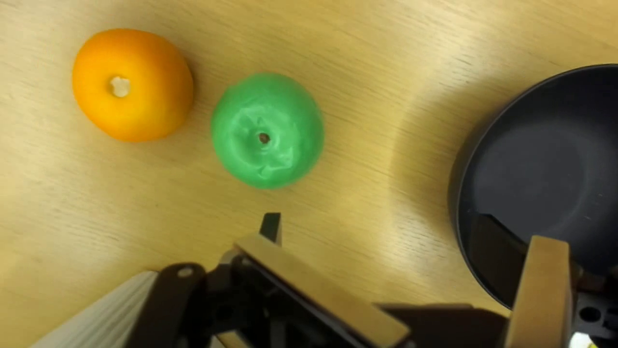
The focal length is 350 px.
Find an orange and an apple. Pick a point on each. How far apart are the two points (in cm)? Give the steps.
Orange: at (132, 74), depth ≈ 22.6 cm
Apple: at (267, 126), depth ≈ 21.6 cm
Gap across the image ≈ 9.4 cm
Depth gap = 22.6 − 21.6 = 1.0 cm
Straight-line distance = √(gap across the image² + depth gap²) = √(9.4² + 1.0²) = 9.5 cm
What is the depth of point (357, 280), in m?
0.32
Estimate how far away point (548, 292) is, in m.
0.09
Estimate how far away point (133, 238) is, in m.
0.32
